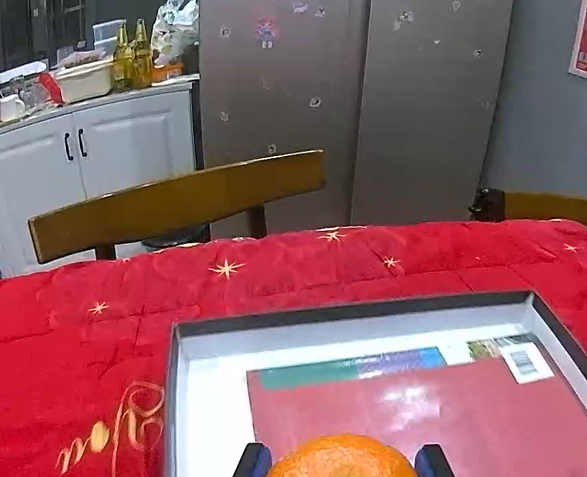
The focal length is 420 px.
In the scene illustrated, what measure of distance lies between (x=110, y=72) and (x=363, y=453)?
165.7 centimetres

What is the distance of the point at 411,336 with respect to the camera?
1.080 feet

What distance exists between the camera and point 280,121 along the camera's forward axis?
1.156m

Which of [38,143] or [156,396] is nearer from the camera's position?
[156,396]

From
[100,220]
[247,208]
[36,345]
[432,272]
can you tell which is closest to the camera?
[36,345]

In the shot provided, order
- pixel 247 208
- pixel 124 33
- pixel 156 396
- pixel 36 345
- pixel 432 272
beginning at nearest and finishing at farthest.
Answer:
pixel 156 396 < pixel 36 345 < pixel 432 272 < pixel 247 208 < pixel 124 33

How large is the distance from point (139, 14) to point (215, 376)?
5.680 feet

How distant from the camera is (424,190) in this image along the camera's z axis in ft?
4.399

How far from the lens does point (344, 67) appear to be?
1108 millimetres

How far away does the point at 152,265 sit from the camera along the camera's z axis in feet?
1.435

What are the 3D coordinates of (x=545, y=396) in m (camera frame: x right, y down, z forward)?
(0.198, 0.116, 0.271)

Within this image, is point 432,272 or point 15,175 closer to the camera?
point 432,272

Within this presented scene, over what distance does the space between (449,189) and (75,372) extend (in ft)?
4.254

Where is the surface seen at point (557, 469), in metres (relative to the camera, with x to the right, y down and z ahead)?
(0.182, 0.150, 0.215)

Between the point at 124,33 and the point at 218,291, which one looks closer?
the point at 218,291

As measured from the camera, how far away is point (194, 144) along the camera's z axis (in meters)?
1.549

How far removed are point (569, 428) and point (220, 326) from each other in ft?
0.915

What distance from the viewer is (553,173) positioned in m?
1.066

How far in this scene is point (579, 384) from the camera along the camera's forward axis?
10.57 inches

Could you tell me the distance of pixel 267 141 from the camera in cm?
118.1

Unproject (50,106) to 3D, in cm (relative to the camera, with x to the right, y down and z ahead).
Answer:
(-95.2, -57.9, 141.9)

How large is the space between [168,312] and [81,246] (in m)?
0.316

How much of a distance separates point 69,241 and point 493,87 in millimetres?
1243
